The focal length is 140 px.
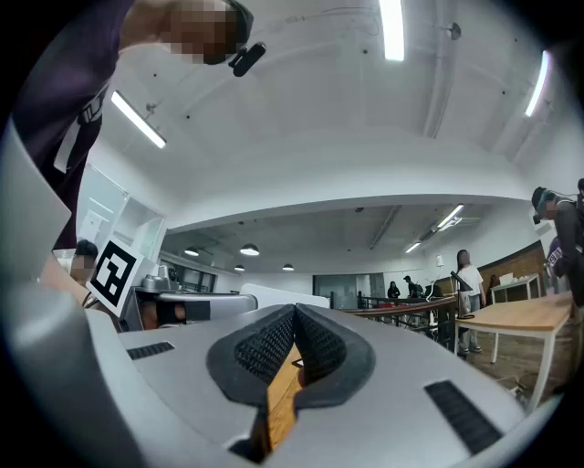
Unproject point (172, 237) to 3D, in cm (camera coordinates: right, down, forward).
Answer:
(-563.1, 13.1, 520.4)

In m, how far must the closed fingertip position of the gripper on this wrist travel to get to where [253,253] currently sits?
4.126

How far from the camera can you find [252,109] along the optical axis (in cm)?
185.7

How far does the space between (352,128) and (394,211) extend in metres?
2.929

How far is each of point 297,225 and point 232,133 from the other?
355.9cm

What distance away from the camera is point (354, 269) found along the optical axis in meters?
6.444

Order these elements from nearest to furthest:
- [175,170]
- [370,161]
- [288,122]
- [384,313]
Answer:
[384,313] → [370,161] → [288,122] → [175,170]

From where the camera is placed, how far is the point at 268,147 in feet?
8.332

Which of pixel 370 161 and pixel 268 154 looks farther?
pixel 268 154

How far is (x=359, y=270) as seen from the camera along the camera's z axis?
6.380 m

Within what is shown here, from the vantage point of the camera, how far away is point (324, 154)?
206.3 centimetres

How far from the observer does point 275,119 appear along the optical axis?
6.678ft

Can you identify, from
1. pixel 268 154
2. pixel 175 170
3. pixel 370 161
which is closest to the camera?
pixel 370 161

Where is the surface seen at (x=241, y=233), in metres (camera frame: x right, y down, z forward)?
(-2.333, -0.036, 5.886)

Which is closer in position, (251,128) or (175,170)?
(251,128)

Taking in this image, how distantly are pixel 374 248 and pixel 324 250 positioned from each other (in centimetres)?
262.1

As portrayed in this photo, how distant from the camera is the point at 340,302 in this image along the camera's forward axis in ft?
21.170

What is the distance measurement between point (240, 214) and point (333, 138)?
213.1cm

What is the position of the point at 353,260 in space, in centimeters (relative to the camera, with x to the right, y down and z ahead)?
(301.6, 129.9, 659.1)

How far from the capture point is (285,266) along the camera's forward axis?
6730 mm

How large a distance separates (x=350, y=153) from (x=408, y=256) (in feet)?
21.824

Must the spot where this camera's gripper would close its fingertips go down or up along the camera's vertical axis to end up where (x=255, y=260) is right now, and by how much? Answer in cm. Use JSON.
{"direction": "down", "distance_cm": 143.5}

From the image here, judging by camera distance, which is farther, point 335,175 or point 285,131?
point 285,131

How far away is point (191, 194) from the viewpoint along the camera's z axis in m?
2.956

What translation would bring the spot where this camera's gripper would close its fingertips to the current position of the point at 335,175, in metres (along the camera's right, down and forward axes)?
(0.594, -0.894, 1.716)

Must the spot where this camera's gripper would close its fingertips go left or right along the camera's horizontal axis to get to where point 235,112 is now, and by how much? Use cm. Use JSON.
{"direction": "left", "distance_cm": 103.4}

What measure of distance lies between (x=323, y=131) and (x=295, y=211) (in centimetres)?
170.4
